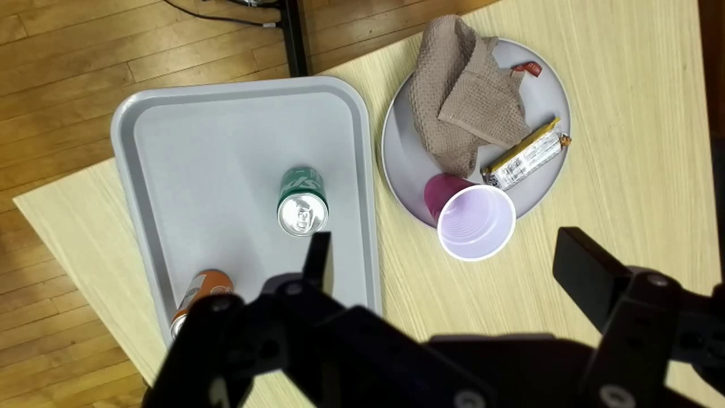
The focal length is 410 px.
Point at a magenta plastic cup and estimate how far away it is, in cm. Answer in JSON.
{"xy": [470, 219], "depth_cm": 54.0}
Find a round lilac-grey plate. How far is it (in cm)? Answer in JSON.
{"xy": [544, 105], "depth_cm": 55.7}
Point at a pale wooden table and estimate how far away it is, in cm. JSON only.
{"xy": [640, 141], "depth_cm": 60.5}
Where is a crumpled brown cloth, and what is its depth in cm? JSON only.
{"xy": [472, 96], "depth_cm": 47.3}
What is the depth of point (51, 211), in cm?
51.1
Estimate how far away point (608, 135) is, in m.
0.594
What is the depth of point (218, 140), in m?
0.513
